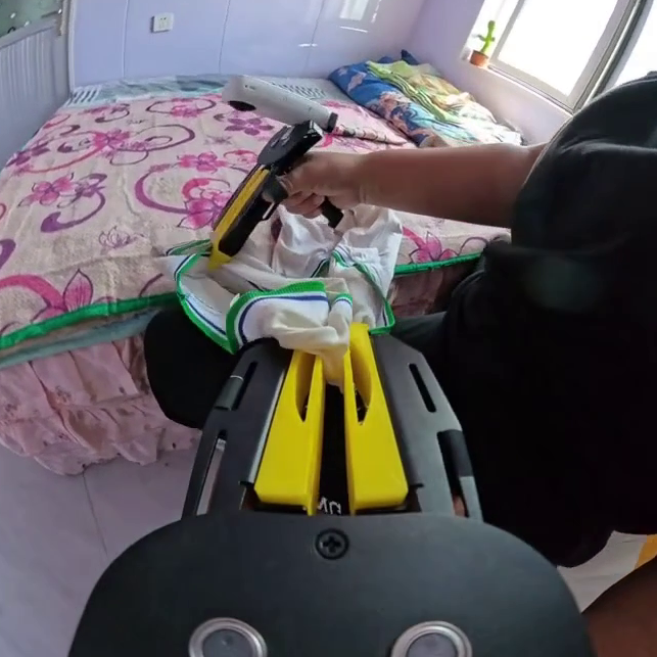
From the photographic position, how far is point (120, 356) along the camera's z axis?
1.385 ft

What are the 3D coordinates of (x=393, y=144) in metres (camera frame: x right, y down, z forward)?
(0.284, -0.814, 1.101)

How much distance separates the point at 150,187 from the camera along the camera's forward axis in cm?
51.0

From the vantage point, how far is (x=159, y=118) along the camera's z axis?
2.530 feet

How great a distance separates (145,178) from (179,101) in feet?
2.588

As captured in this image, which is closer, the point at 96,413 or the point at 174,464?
the point at 96,413

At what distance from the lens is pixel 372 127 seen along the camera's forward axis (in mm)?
1117

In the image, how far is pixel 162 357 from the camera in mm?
366

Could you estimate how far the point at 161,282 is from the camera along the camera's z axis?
413 millimetres

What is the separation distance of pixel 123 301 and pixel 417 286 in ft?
2.245

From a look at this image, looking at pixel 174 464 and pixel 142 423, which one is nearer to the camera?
pixel 142 423

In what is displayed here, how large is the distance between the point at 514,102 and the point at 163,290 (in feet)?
7.113

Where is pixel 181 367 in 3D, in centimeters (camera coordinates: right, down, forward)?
(-20.0, 5.3, 36.1)

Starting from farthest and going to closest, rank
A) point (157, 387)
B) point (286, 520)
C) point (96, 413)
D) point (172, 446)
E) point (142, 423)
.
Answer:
1. point (172, 446)
2. point (142, 423)
3. point (96, 413)
4. point (157, 387)
5. point (286, 520)

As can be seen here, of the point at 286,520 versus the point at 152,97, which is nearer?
the point at 286,520

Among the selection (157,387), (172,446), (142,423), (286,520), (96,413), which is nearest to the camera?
(286,520)

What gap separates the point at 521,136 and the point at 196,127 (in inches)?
69.55

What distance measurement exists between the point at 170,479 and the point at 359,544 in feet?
3.299

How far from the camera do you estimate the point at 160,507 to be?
0.721 meters

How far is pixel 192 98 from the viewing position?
97.1 centimetres

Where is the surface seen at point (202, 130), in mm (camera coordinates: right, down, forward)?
(-416, -640, 754)

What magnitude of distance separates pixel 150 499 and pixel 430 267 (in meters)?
1.089

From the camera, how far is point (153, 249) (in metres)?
0.421
